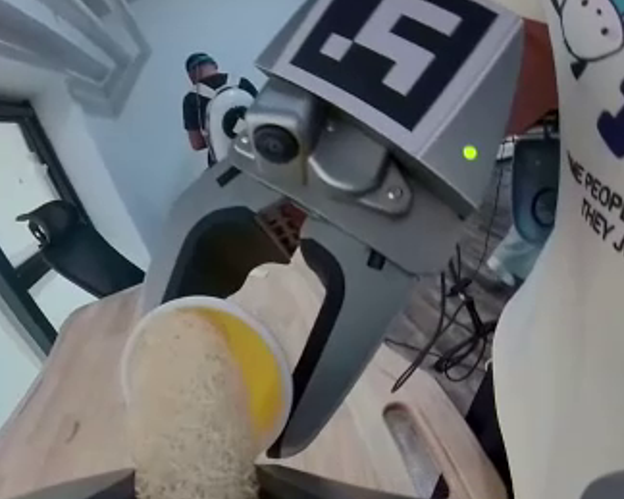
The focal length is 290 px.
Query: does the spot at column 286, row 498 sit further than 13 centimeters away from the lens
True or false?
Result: false
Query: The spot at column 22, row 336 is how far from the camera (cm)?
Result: 68.8 centimeters
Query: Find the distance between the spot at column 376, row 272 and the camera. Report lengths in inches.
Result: 4.4 inches
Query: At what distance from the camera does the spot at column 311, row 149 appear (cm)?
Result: 10.9 centimeters
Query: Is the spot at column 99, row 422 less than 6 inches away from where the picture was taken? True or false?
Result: false
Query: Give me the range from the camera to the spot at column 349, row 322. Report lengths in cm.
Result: 10.9 centimeters
